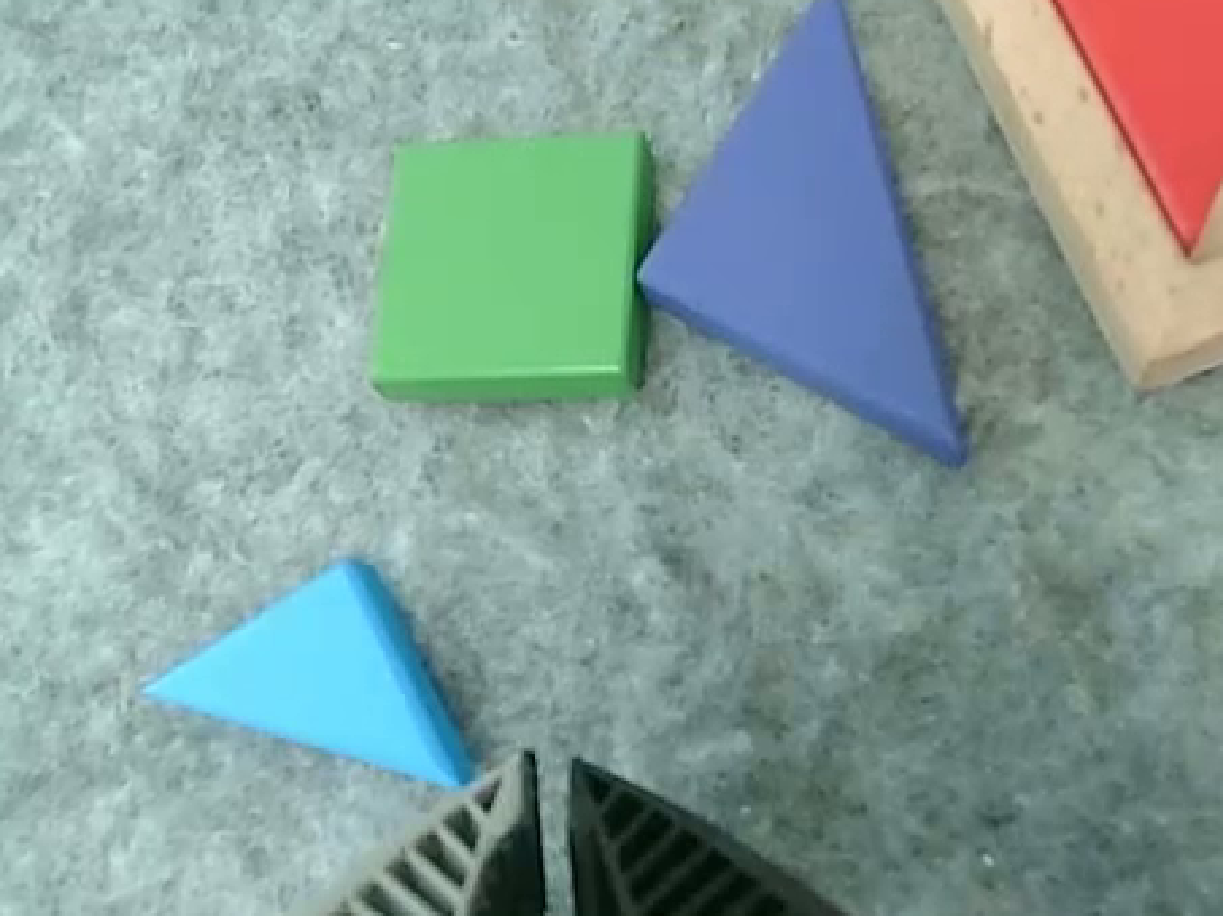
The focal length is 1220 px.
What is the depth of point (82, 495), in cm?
17.0
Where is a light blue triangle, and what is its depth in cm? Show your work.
Pixel: (317, 674)
Edge pixels: (305, 743), (358, 562)
Apparent size = sqrt((358 - 305)^2 + (743 - 562)^2) = 189 px
True size: about 2.3 cm
Distance = focal length * true size / apparent size = 1220 * 2.3 / 189 = 14.8 cm
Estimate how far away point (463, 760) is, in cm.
14.9
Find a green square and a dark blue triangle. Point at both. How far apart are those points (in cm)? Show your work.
Green square: pixel (508, 263), depth: about 16.1 cm
Dark blue triangle: pixel (813, 231), depth: about 15.5 cm
Offset across the image: about 3.9 cm
Depth offset = 16.1 - 15.5 = 0.6 cm
Total distance = sqrt(offset across the image^2 + depth offset^2) = sqrt(3.9^2 + 0.6^2) = 3.9 cm
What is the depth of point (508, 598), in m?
0.157
